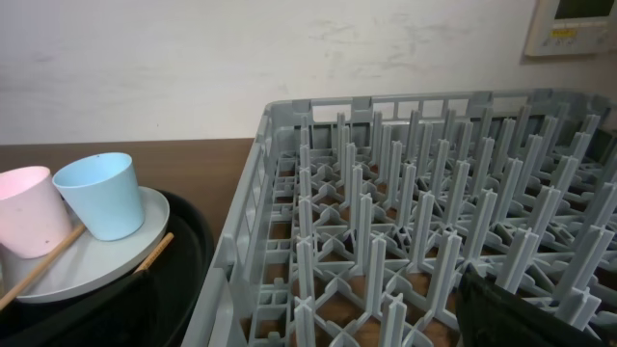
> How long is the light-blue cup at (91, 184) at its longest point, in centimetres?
My estimate is 10 cm.
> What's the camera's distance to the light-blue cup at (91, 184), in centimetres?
The camera is 32 cm from the light-blue cup at (91, 184).
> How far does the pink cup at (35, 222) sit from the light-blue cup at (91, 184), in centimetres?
Just about 8 cm.
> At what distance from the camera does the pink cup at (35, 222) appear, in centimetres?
Roughly 33 cm.
